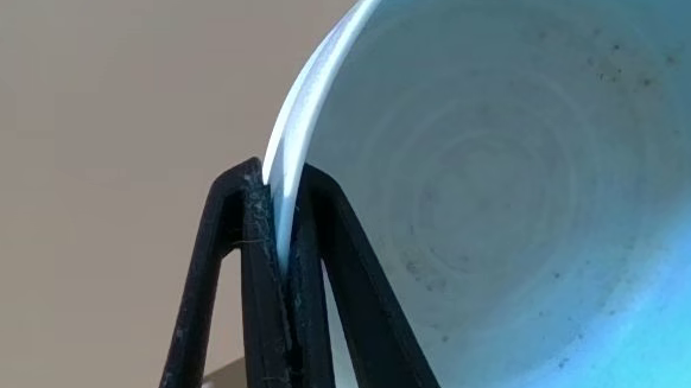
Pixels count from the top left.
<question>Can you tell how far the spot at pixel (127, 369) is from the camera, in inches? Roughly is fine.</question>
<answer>11 in</answer>
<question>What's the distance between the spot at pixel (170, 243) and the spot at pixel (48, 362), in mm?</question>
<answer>63 mm</answer>
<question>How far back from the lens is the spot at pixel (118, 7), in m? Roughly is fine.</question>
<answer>0.23 m</answer>
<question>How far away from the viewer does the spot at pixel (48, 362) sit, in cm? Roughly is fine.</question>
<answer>27 cm</answer>
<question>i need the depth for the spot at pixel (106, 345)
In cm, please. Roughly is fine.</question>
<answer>27 cm</answer>
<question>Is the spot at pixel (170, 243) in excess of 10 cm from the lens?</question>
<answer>yes</answer>
